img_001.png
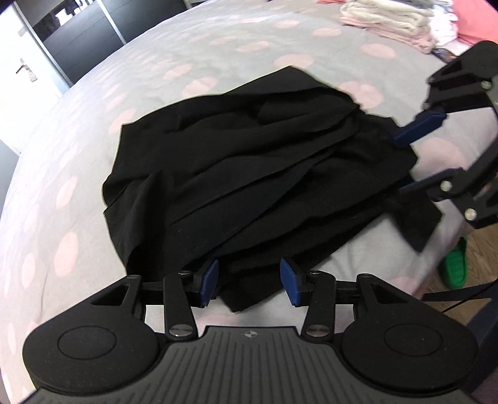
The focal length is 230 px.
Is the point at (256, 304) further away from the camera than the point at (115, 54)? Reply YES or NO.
NO
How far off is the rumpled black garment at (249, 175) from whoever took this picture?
0.195m
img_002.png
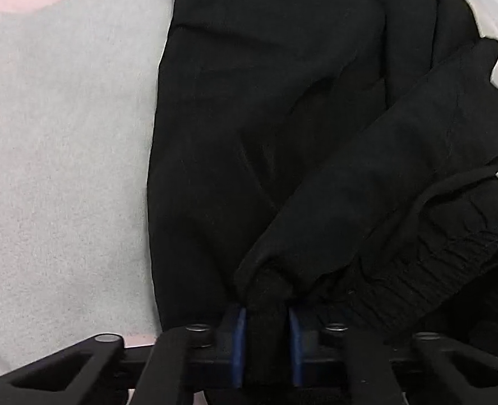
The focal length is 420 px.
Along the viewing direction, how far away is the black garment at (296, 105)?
0.252m
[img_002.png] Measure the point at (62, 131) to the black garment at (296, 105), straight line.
0.138m
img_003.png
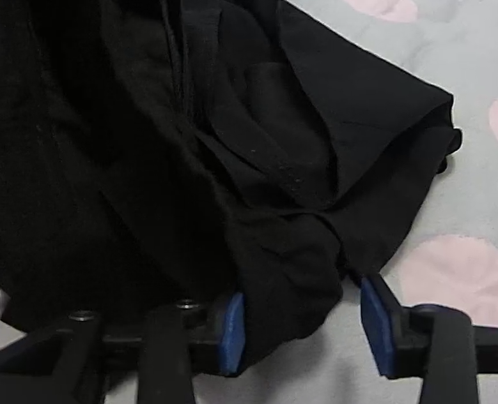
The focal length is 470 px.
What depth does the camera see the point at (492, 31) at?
0.380m
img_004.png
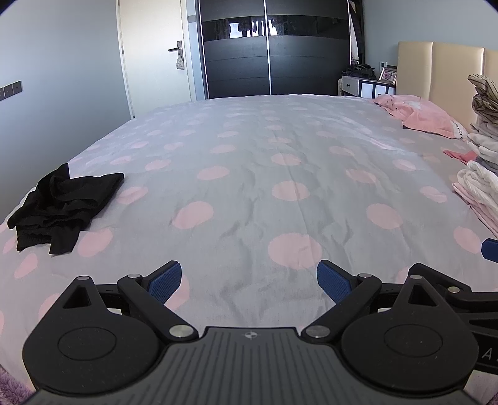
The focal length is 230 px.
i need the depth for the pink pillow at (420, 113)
0.857m
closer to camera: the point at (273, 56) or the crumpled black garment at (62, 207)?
the crumpled black garment at (62, 207)
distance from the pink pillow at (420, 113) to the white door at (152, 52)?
2.541m
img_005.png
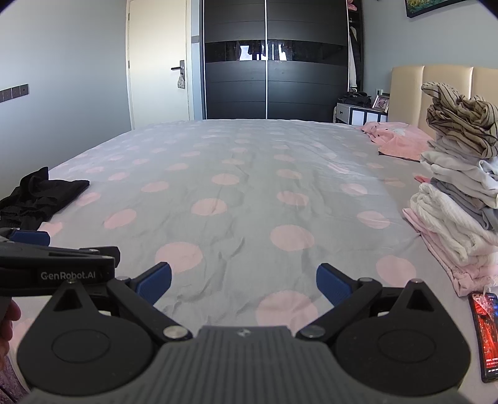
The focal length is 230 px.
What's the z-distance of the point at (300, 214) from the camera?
0.439m
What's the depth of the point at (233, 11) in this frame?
1.842m
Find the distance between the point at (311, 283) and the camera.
0.287m
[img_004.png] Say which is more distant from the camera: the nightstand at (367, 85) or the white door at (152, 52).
the white door
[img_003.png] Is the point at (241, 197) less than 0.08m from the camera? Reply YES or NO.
NO
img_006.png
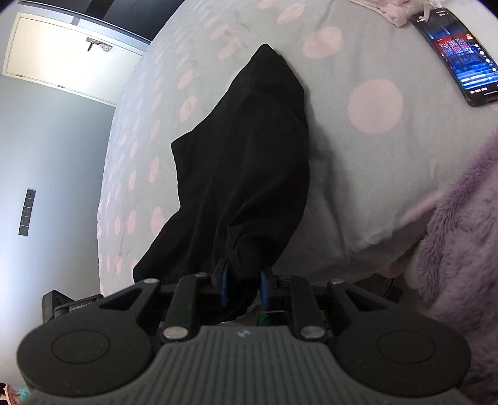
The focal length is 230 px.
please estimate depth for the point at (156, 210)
0.531m
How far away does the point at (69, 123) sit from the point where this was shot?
1.870m
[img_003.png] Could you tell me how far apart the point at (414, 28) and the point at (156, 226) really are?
0.305m
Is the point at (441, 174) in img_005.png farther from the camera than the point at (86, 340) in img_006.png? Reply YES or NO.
YES
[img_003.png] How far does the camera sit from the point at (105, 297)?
0.167m
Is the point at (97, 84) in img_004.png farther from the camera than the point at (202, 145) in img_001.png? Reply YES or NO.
YES
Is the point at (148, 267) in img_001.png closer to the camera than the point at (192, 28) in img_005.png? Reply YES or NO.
YES
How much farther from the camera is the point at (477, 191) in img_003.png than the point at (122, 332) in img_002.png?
0.084m
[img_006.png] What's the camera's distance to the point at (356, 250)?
0.215m
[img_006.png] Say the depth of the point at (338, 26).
0.255m
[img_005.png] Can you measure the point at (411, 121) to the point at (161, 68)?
2.512m
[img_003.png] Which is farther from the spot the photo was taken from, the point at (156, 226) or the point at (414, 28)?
the point at (414, 28)
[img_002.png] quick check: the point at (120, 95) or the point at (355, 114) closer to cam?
the point at (120, 95)
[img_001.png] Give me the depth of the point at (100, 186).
0.309m
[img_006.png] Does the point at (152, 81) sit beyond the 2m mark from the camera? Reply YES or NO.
NO
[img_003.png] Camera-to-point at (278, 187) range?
0.181m
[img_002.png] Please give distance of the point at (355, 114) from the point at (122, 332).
0.204m
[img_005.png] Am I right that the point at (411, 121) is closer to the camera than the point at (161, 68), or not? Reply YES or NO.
YES
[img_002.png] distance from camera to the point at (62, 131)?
0.207m
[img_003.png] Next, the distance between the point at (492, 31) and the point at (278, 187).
0.325m
